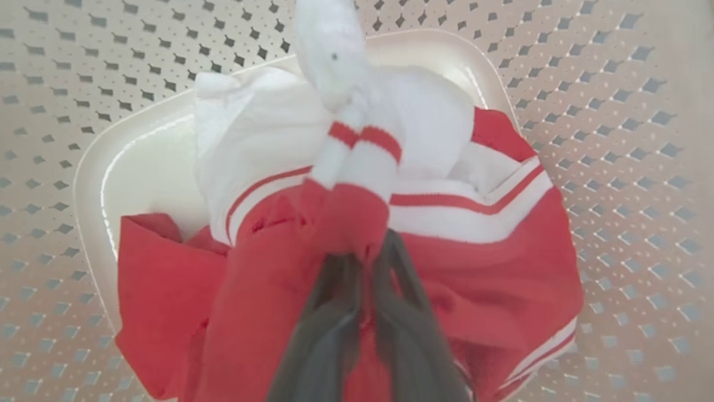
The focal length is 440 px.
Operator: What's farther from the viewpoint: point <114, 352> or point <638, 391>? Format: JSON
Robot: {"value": "point <114, 352>"}
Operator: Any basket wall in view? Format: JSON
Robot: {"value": true}
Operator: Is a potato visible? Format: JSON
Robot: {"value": false}
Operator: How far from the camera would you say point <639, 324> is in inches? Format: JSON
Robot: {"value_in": 7.6}
